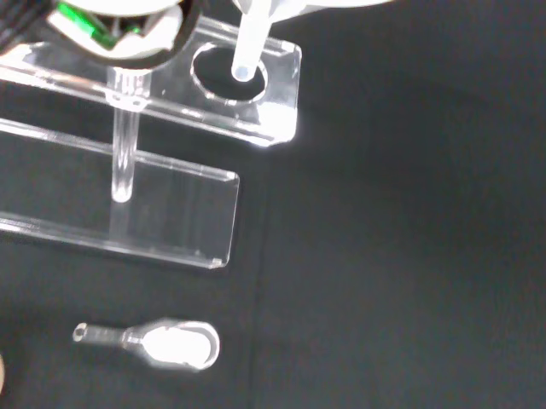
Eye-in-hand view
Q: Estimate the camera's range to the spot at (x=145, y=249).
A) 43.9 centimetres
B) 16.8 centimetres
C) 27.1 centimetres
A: A
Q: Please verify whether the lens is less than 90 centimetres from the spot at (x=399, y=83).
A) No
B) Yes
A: B
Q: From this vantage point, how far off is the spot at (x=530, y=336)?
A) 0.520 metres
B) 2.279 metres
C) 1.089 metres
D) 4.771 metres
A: A
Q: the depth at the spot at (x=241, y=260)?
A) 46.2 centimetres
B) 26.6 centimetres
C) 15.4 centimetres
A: A
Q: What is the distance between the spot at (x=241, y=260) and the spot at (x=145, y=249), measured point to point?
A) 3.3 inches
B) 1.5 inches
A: A
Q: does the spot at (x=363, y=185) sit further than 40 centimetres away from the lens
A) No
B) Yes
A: B
